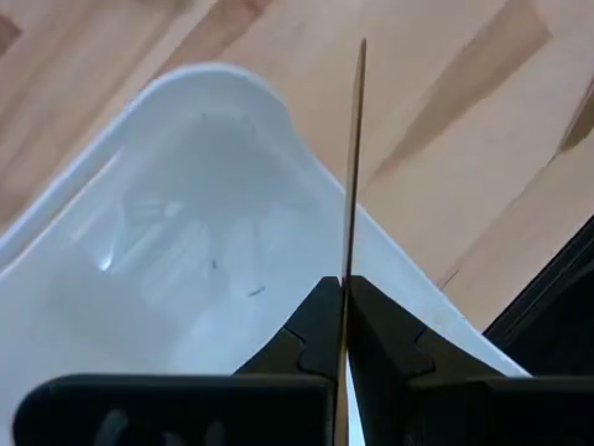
Range to the white tray at (178, 236)?
[A] 187 mm [B] 110 mm [C] 318 mm [D] 541 mm
A
Find the distance between the spot at (230, 145) and the camera.
[A] 109 mm [B] 40 mm [C] 66 mm [D] 181 mm
D
Checking: how far is the thin gold utensil at (352, 186) from my camera right now?
[A] 196 mm [B] 123 mm [C] 77 mm [D] 313 mm
A
Camera-to-spot at (172, 234) range?
[A] 98 mm [B] 186 mm
B
Quick one: depth of the spot at (94, 271)?
[A] 183 mm [B] 299 mm
A
Between the spot at (505, 48) and the white tray at (178, 236), how far is it?
[A] 386 mm [B] 87 mm [C] 183 mm
C
Which sits closer to the camera, the spot at (505, 48) or the spot at (527, 297), in this frame?
[A] the spot at (527, 297) [B] the spot at (505, 48)
B
